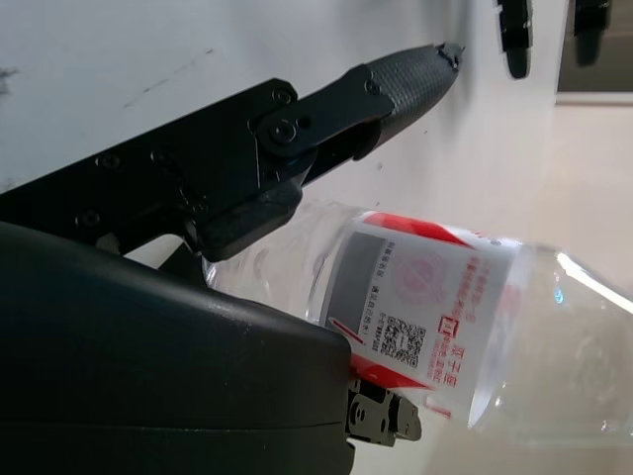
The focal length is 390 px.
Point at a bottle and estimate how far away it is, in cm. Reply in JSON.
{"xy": [497, 333], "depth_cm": 11.6}
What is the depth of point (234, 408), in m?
0.065
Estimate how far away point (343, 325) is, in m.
0.134
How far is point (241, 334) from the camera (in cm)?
6.5
